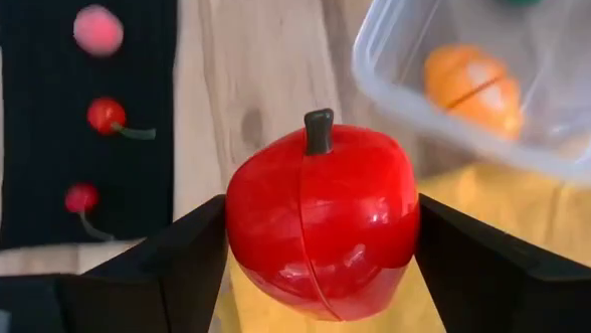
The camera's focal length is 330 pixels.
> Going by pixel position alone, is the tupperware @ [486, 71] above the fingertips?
Yes
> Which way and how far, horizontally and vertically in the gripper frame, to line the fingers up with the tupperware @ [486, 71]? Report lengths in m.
Right by 0.100m; up by 0.034m
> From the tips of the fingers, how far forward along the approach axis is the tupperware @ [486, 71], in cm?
About 9.2cm
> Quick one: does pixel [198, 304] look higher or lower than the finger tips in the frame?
Lower
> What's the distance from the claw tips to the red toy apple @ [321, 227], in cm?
About 2.9cm
